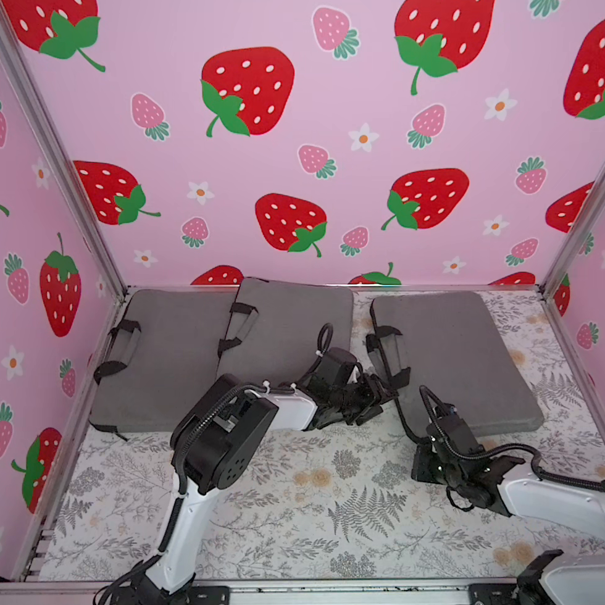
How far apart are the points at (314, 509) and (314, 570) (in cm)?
10.6
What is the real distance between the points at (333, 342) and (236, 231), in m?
0.468
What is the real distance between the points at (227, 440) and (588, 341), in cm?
96.5
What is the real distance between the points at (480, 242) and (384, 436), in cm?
57.3
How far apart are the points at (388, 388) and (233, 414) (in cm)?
42.2
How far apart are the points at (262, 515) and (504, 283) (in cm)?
91.2
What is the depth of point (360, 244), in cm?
117.5
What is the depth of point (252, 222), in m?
1.118
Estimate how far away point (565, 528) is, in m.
0.560
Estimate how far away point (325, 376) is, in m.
0.827
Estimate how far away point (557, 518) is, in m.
0.556
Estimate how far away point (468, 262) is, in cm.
122.2
